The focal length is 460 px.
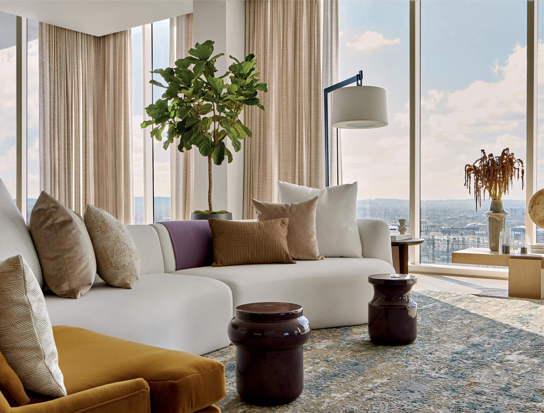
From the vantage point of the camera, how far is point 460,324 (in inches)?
110

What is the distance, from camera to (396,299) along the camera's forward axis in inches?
90.1

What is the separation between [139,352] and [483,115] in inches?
180

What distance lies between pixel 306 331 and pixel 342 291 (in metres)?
1.04

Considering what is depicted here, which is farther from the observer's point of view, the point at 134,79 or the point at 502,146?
the point at 134,79

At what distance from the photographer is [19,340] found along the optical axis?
0.98 meters

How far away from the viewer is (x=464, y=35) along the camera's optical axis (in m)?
4.94

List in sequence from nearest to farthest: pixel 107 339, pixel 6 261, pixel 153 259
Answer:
1. pixel 6 261
2. pixel 107 339
3. pixel 153 259

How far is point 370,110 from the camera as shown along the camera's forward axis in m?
3.59

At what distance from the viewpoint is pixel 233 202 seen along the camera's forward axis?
5.68 m

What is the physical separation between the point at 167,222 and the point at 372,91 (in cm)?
188

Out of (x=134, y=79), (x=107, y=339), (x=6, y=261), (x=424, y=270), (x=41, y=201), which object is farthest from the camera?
(x=134, y=79)

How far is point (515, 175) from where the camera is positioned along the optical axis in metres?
4.58

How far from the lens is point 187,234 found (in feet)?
9.53

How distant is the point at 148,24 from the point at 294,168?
321 centimetres

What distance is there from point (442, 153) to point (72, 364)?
15.1 feet

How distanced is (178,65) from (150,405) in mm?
3145

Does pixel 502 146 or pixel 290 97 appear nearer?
pixel 502 146

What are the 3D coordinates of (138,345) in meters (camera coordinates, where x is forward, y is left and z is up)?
(1.39, 0.40, -0.42)

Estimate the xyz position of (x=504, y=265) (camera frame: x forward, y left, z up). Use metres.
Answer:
(3.68, -1.86, -0.47)

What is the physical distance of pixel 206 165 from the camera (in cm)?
566

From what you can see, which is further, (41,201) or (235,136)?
(235,136)

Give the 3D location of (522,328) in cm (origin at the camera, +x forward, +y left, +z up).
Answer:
(268, -146, -71)
